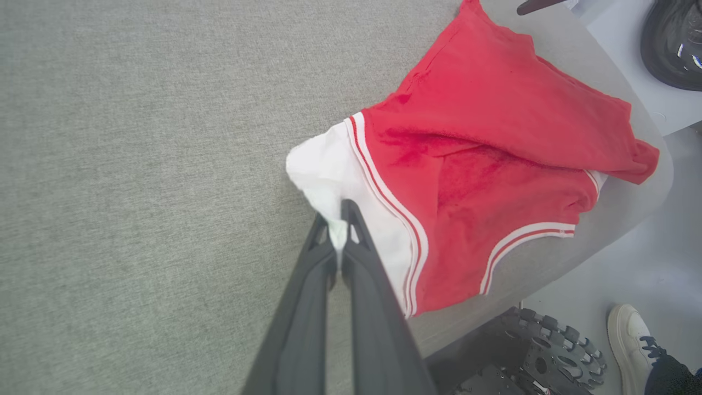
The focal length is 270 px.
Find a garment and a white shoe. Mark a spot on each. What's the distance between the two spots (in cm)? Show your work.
Garment: pixel (471, 163), depth ≈ 25.2 cm
White shoe: pixel (637, 351), depth ≈ 64.7 cm
Difference across the image ≈ 77.9 cm
Depth difference = 64.7 - 25.2 = 39.5 cm
Distance = √(difference across the image² + depth difference²) = √(77.9² + 39.5²) = 87.3 cm
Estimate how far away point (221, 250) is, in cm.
17.4
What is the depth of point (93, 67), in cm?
18.8
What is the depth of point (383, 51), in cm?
27.2
